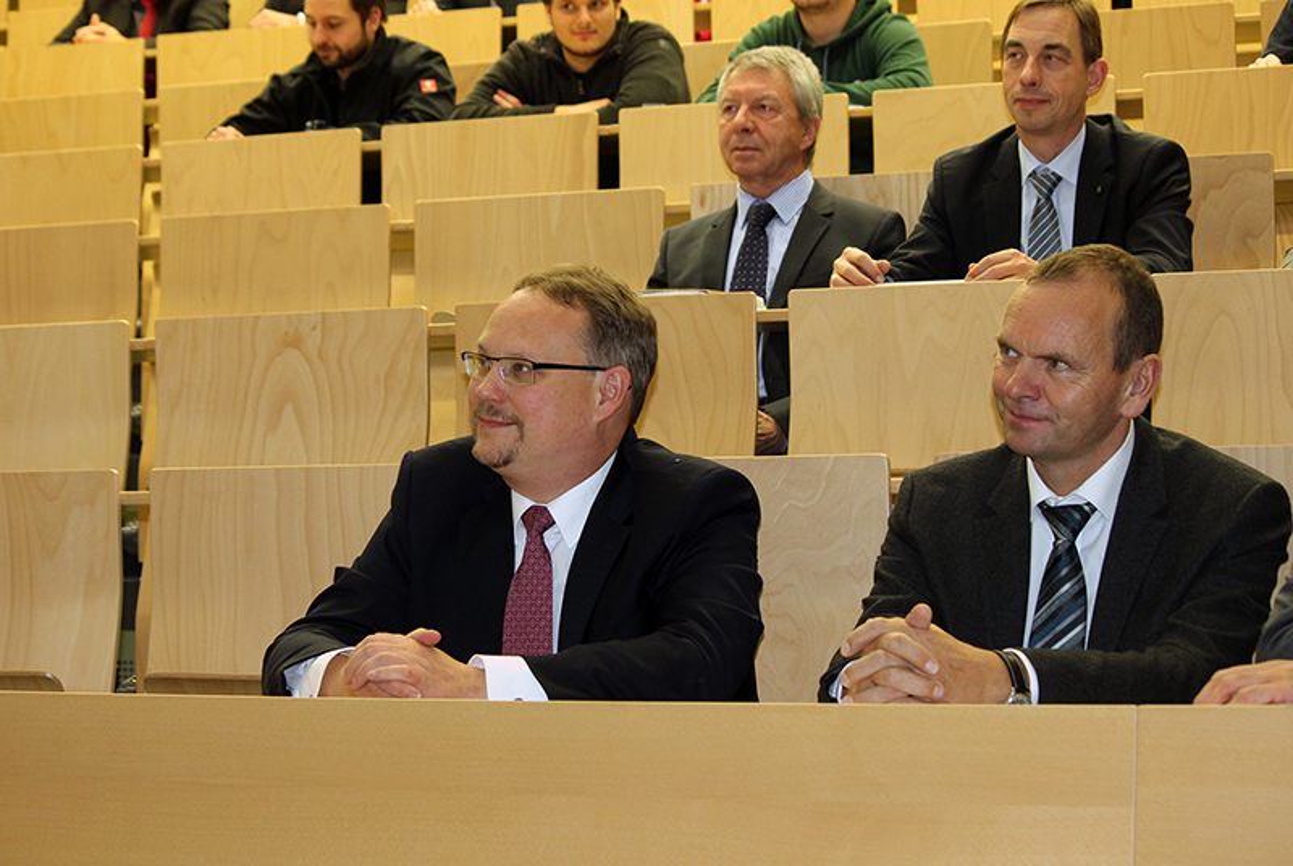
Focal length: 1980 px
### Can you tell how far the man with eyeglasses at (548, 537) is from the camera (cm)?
Maybe 241.6 cm.

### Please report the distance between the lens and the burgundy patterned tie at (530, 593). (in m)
Approximately 2.357 m.

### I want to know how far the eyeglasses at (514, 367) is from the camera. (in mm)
Close to 2420 mm.

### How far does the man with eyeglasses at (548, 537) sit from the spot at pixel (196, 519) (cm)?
66.6 cm or so.

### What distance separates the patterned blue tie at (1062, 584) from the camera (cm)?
Depth: 229.3 cm.

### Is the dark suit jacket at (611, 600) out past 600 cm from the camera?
No.

